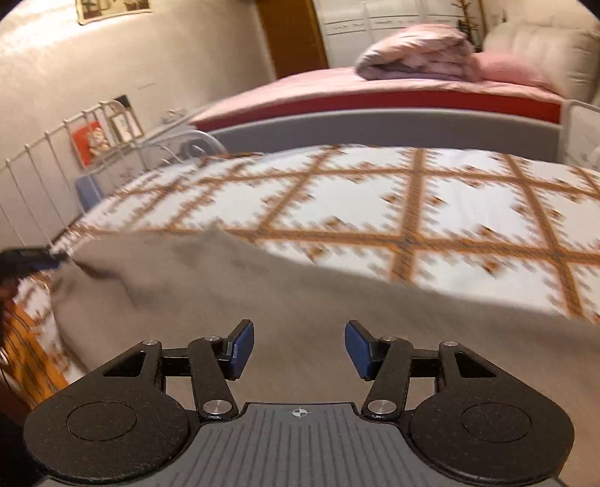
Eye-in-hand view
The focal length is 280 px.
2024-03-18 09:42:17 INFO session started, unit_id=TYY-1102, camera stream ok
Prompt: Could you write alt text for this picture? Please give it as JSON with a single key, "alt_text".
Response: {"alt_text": "A gripper's dark jaws in front of a grey-brown cloth spread on a bed with a white and orange patterned cover, with a second bed behind."}

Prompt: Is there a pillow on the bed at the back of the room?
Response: Yes, a pink one.

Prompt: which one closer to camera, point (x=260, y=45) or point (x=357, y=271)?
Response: point (x=357, y=271)

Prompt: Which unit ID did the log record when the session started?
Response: The log recorded the unit ID TYY-1102.

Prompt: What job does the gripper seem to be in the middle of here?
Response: Handling or folding a cloth item on a bed

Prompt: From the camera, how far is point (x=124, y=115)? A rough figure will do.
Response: 2.0 m

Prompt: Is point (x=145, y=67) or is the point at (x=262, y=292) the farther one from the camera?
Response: point (x=145, y=67)

